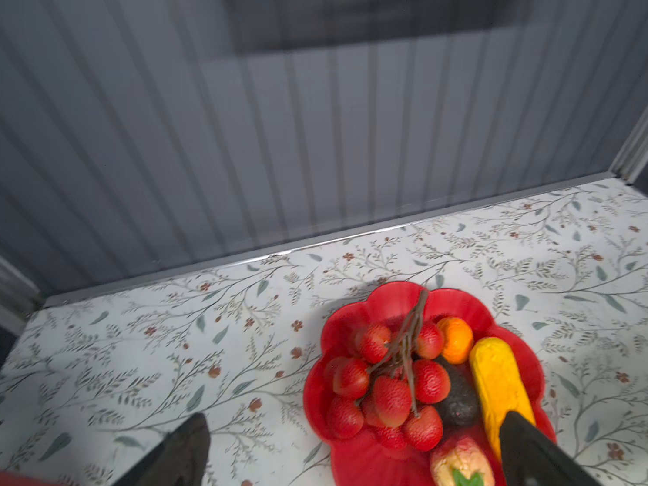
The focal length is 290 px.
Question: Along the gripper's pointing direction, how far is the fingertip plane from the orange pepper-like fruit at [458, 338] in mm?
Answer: 203mm

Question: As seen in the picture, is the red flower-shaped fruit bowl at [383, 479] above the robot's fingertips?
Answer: no

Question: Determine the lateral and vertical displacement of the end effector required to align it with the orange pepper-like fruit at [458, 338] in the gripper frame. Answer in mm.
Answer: right: 125mm, then down: 139mm

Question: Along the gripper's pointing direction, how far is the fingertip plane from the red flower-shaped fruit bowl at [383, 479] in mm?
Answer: 103mm

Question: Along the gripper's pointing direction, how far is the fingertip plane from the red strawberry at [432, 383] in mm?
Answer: 141mm

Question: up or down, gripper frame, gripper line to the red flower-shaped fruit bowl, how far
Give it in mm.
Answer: down: 217mm

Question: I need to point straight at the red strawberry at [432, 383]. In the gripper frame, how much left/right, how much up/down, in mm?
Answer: right: 79mm, then down: 138mm

